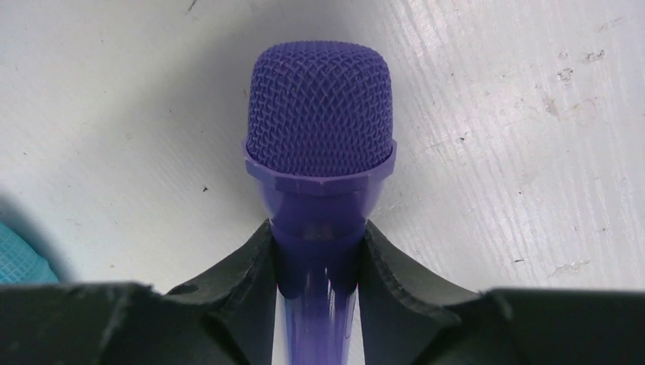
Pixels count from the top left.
Looking at this photo, what's the depth of the cyan microphone at pixel (x=19, y=255)? (Unit: meters) Round it. Digits only. Answer: 0.16
Find the depth of point (x=525, y=187). (Unit: meters) Round it. Digits only. Answer: 0.14
Relative to the camera, is point (x=262, y=164) nearer than point (x=419, y=184)? Reply YES or NO. Answer: YES.
Is point (x=473, y=99) or is point (x=141, y=228) the farther one from the camera? Answer: point (x=141, y=228)
Estimate how far the cyan microphone at pixel (x=19, y=255) lies from point (x=141, y=228) in the physical scene. (Unit: meters) Round it. Digits only. Answer: 0.06
Q: distance between point (x=152, y=59) and point (x=473, y=99)? (Unit: meters) Round it. Digits only. Answer: 0.13
Tell me how far into the scene point (x=152, y=59) sits, measured from the camera. (Unit: meters) Round it. Digits only. Answer: 0.13
